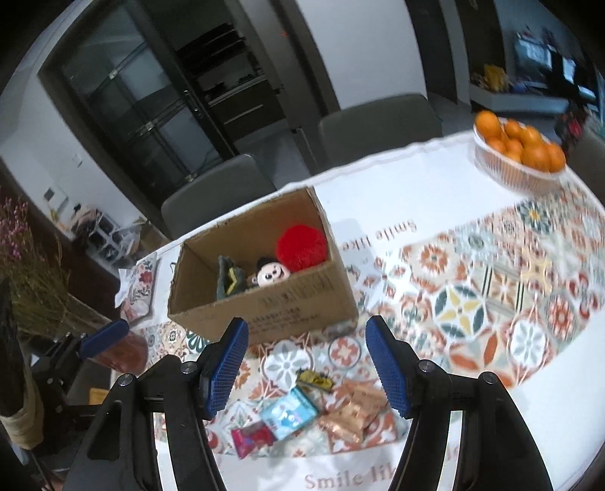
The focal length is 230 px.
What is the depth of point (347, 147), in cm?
56.7
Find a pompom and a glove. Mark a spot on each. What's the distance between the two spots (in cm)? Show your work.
Pompom: pixel (300, 247), depth ≈ 33.5 cm
Glove: pixel (226, 280), depth ≈ 35.4 cm
Gap across the image ≈ 12.8 cm
Depth gap = 35.4 − 33.5 = 1.9 cm
Total distance = √(gap across the image² + depth gap²) = √(12.8² + 1.9²) = 12.9 cm
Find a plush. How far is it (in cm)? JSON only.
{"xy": [270, 274], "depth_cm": 35.7}
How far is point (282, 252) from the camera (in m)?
0.35
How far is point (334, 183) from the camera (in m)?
0.54
